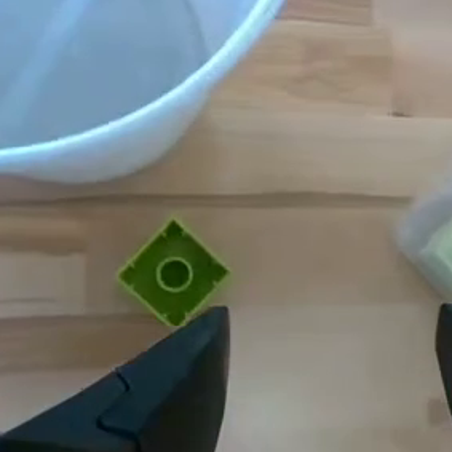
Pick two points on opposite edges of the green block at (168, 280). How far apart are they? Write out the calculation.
Real size ≈ 3.0 cm
Edges: (145, 305), (201, 246)
Size in pixels = sqrt((201 - 145)^2 + (305 - 246)^2) = 81 px
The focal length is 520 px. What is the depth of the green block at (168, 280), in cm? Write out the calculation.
Depth = focal length * real size / size in pixels = 520 * 3.0 / 81 = 19.3 cm
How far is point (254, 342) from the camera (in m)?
0.222
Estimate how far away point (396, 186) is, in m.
0.242
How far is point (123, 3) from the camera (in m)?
0.222
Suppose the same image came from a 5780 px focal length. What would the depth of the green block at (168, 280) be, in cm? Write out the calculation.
Depth = focal length * real size / size in pixels = 5780 * 3.0 / 81 = 214.1 cm
